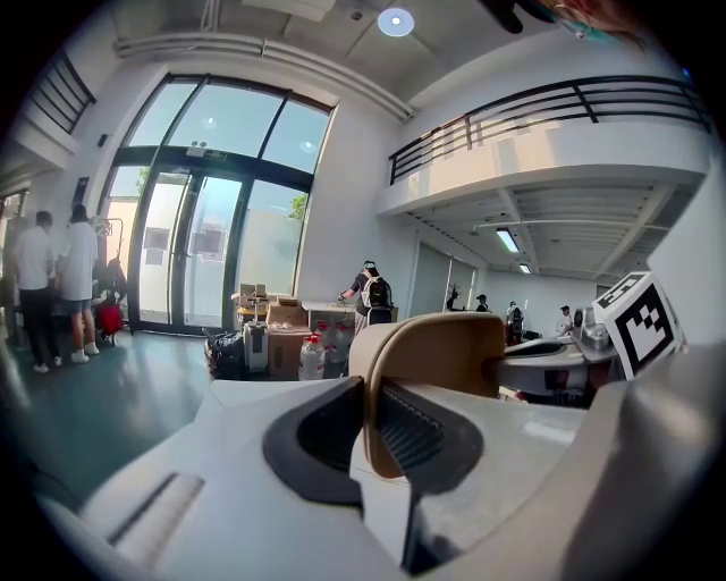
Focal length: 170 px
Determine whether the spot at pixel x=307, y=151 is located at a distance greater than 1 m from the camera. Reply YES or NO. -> YES.
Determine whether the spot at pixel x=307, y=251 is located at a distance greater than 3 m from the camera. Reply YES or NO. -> NO.
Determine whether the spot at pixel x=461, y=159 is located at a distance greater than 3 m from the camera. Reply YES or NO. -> NO.
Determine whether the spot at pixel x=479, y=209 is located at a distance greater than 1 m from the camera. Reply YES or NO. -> YES.
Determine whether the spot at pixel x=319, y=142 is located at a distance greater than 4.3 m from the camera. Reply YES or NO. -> NO.
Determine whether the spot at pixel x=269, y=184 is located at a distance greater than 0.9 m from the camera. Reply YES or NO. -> YES.
